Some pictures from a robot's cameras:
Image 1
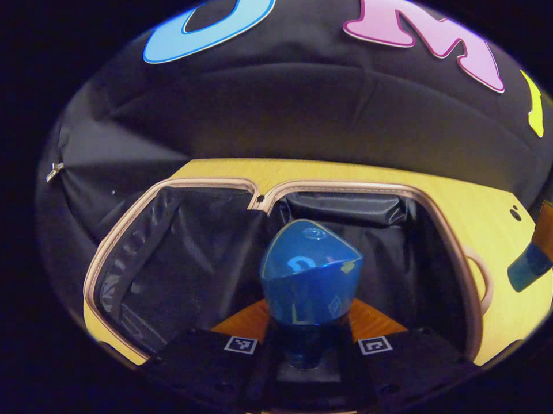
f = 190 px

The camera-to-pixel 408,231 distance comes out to 0.209 metres.
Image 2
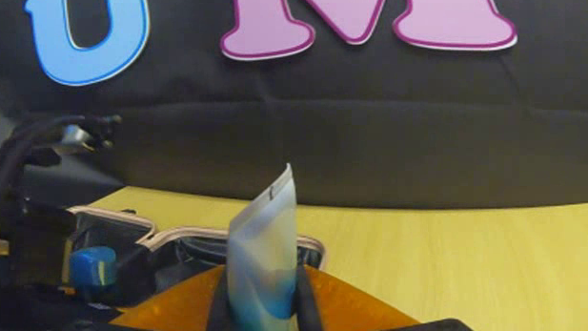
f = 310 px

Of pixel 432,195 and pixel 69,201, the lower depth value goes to pixel 432,195.
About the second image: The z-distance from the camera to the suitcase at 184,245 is 0.391 metres.
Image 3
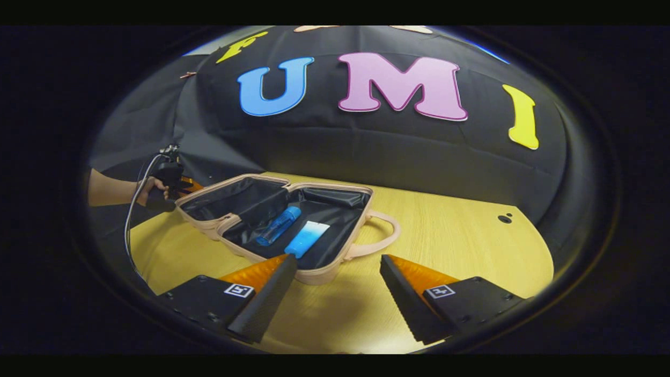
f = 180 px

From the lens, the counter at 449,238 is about 0.320 metres away.
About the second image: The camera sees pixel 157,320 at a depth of 0.081 metres.
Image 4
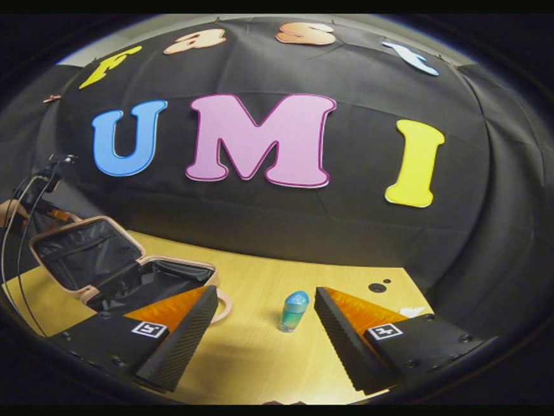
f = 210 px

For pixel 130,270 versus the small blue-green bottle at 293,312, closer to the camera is the small blue-green bottle at 293,312.
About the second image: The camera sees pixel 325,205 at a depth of 0.512 metres.
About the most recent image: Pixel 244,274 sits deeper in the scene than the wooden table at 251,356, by 0.273 metres.
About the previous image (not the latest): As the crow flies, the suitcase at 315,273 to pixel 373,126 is 0.443 metres.
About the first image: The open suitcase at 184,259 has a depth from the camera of 0.230 metres.
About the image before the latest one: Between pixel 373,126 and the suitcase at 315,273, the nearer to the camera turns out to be the suitcase at 315,273.
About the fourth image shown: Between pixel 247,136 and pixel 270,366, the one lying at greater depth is pixel 247,136.
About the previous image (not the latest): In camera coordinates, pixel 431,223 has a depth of 0.384 metres.
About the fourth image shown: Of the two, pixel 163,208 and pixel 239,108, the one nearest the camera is pixel 239,108.
